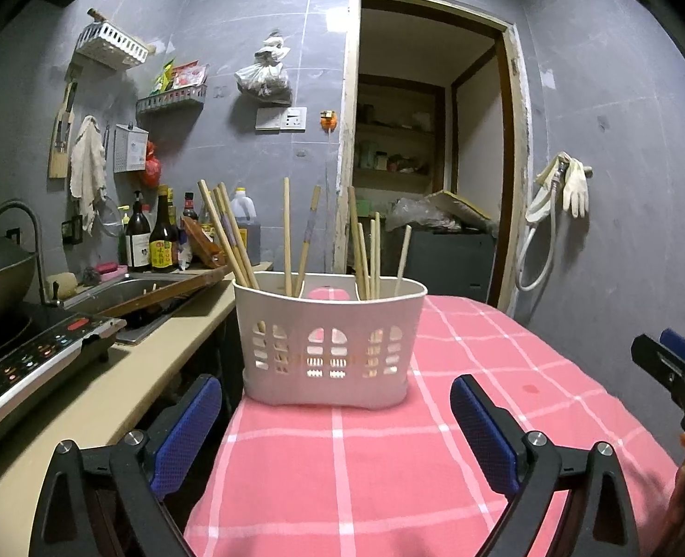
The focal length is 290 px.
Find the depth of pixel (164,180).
0.869 m.
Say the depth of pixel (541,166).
0.893 m.
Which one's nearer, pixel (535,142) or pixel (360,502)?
Pixel (360,502).
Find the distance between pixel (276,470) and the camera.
0.185 m.
